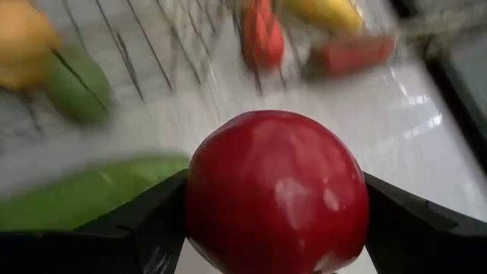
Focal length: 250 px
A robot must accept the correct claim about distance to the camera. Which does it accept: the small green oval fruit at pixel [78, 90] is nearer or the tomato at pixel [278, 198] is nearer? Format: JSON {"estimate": "the tomato is nearer"}
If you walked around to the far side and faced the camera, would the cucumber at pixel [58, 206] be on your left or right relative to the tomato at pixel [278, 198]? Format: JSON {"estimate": "right"}
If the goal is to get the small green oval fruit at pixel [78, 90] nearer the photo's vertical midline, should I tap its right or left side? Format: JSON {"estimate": "left"}
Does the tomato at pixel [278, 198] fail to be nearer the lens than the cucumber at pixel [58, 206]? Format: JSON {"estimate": "no"}
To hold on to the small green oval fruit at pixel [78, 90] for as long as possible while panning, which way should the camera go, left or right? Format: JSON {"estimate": "left"}
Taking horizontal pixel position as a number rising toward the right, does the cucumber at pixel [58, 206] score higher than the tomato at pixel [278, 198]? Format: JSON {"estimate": "no"}
